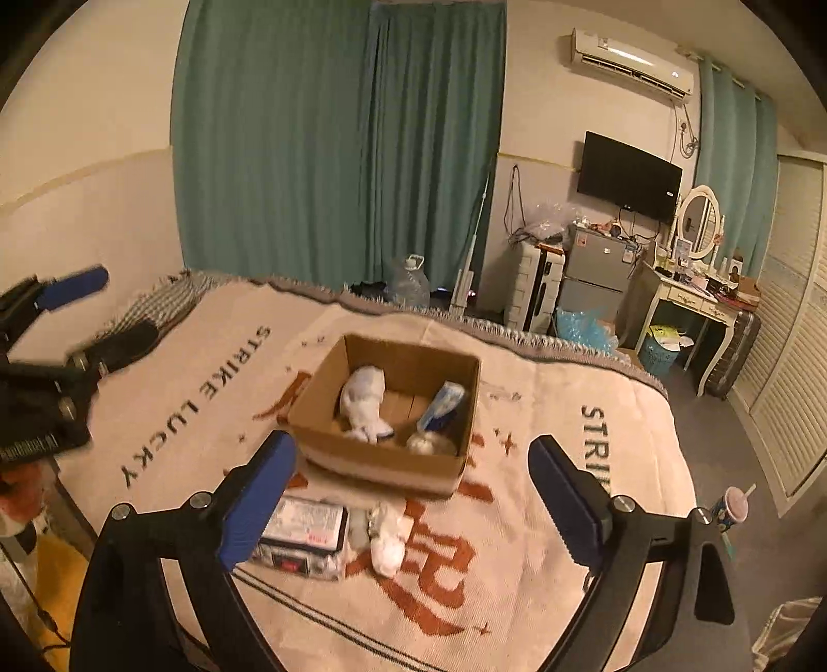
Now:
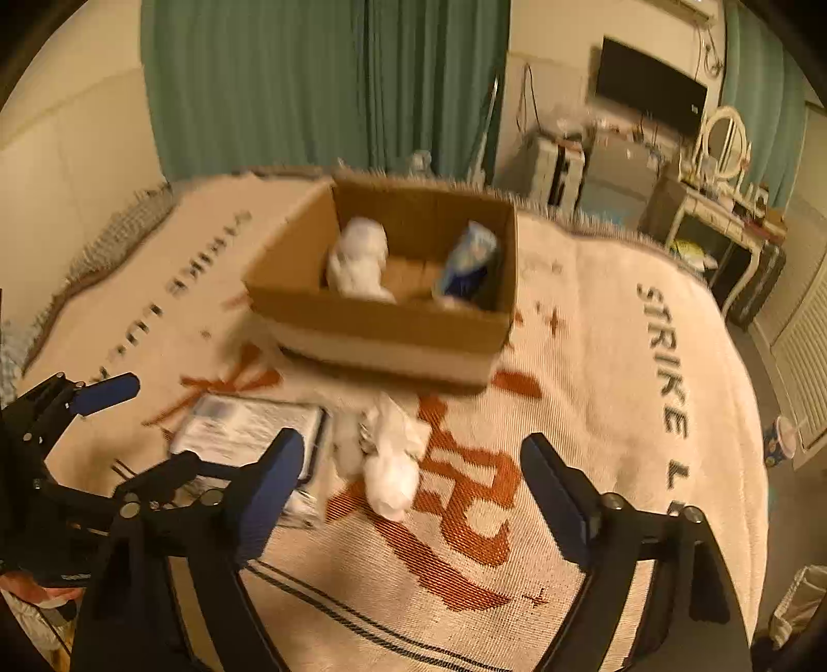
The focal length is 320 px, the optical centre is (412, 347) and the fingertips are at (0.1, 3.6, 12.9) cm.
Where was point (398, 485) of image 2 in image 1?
[391, 556]
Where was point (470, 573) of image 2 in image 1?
[437, 611]
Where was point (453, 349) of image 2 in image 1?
[429, 474]
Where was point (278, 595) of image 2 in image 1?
[309, 624]
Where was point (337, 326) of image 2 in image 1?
[351, 456]
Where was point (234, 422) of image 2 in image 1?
[287, 514]
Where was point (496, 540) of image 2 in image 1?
[455, 591]
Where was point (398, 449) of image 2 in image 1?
[392, 534]
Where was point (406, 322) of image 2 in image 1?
[397, 458]
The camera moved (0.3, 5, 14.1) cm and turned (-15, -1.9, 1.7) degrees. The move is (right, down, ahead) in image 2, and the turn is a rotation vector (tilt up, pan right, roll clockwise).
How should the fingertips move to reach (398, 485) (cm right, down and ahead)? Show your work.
Match in image 1: (391, 556)
Lens distortion: too large to triangulate
Estimated depth: about 20.1 cm
Right of the camera: about -1.0 cm
Down from the camera: about 9.3 cm
Offset = (right, down, depth) - fingertips = (-1.0, 9.3, 20.1) - (0.1, 3.6, 12.9) = (-1.1, 5.7, 7.2) cm
Between the fingers? no
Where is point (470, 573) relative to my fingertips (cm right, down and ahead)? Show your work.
Match in image 1: (437, 611)
Lens distortion: too large to triangulate
Estimated depth: about 18.3 cm
Right of the camera: about 4.1 cm
Down from the camera: about 16.0 cm
Offset = (right, down, depth) - fingertips = (4.1, 16.0, 18.3) - (0.1, 3.6, 12.9) = (4.0, 12.4, 5.4) cm
Between the fingers? no
